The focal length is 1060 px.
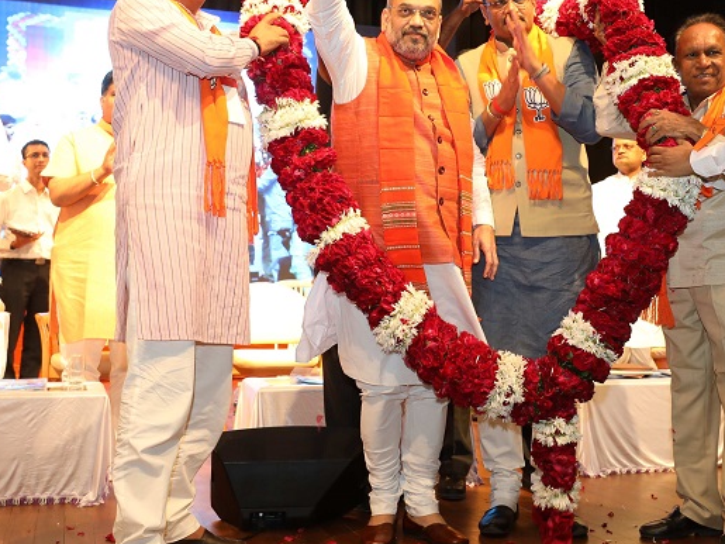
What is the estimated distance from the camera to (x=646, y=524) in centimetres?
390

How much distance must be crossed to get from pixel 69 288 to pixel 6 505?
50.9 inches

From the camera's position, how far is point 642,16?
3.94 metres

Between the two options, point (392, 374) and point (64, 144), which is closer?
point (392, 374)

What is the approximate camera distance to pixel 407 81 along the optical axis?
3943mm

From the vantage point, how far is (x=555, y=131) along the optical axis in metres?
4.19

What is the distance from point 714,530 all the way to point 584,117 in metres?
1.63

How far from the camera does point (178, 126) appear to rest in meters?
3.29

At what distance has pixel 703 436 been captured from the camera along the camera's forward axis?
3.85m

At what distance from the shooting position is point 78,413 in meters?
4.80

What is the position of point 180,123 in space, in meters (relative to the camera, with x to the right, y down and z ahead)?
(-0.56, -0.46, 3.29)

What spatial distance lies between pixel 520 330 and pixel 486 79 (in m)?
1.07

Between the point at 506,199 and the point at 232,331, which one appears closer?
the point at 232,331

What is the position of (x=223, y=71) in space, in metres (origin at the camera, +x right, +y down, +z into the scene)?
(-0.42, -0.61, 3.24)

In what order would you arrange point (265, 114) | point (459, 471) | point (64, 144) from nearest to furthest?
point (265, 114), point (459, 471), point (64, 144)

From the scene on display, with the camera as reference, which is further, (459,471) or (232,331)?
(459,471)

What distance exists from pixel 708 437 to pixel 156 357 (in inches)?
78.9

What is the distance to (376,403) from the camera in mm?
3851

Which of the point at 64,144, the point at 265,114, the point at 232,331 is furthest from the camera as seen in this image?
the point at 64,144

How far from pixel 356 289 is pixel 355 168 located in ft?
1.72

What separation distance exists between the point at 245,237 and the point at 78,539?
1413 mm

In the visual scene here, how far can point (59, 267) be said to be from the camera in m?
5.77

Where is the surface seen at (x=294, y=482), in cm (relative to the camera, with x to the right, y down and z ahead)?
(-25, 80, 417)
